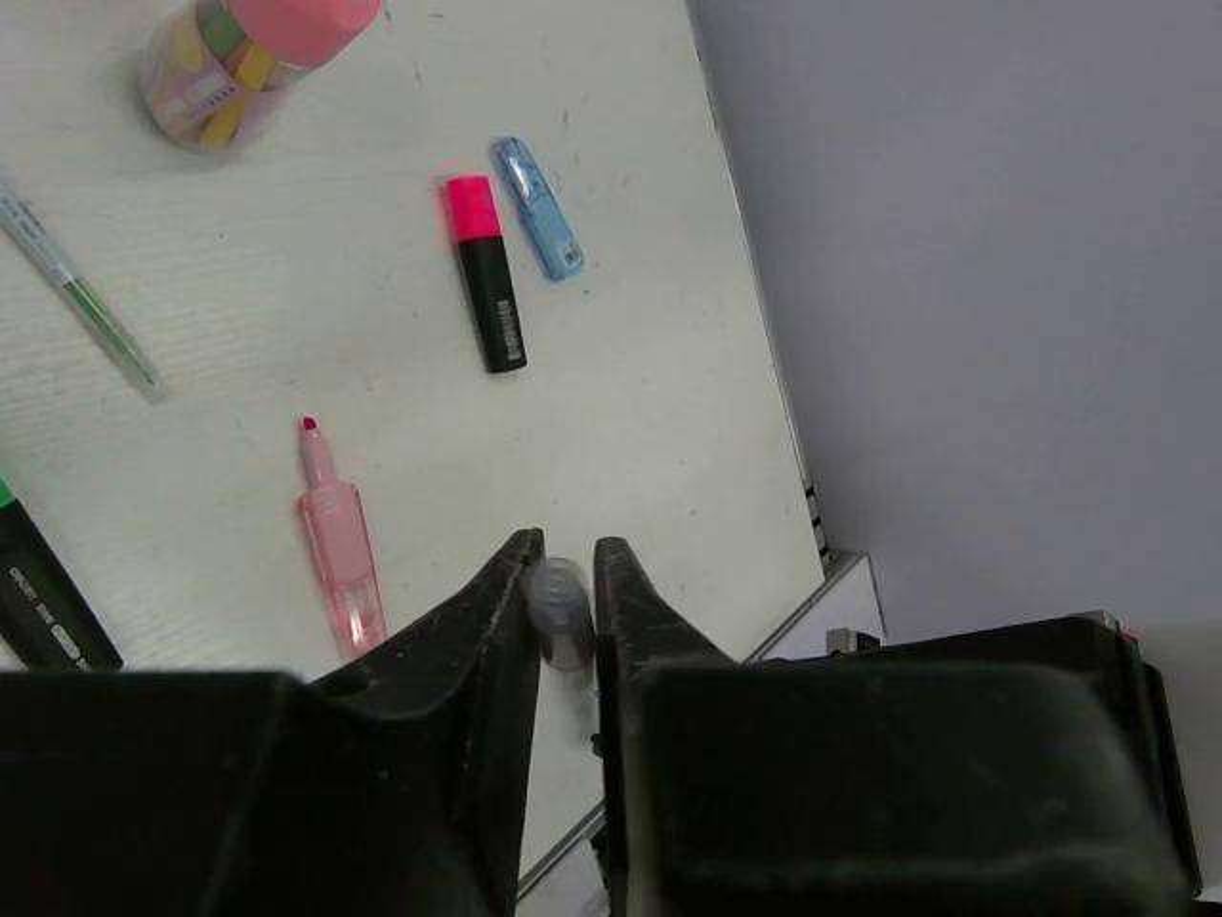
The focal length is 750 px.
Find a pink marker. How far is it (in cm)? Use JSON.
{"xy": [333, 511], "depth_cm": 34.3}
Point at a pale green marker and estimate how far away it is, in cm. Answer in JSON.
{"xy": [31, 237], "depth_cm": 27.5}
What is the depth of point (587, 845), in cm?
45.0
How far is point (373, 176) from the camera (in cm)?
37.5
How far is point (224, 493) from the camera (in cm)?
32.0
